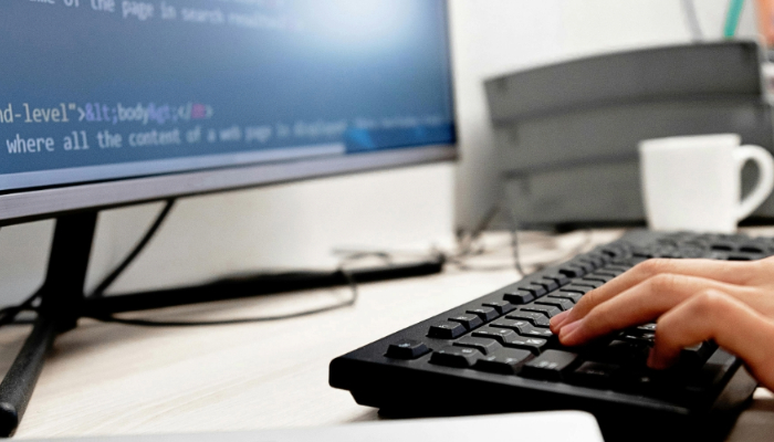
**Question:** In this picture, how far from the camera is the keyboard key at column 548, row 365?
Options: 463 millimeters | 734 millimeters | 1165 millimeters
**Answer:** 463 millimeters

